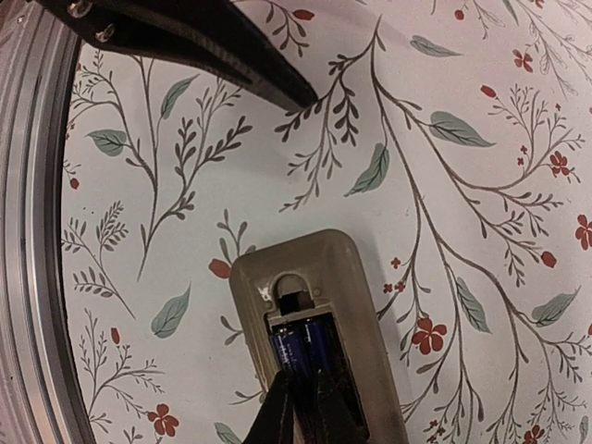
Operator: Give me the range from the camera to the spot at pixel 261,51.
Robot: 6.0 cm from the camera.
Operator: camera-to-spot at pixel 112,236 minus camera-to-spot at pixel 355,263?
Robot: The gap is 3.1 cm.
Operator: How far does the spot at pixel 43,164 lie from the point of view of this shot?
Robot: Looks like 15.9 cm.
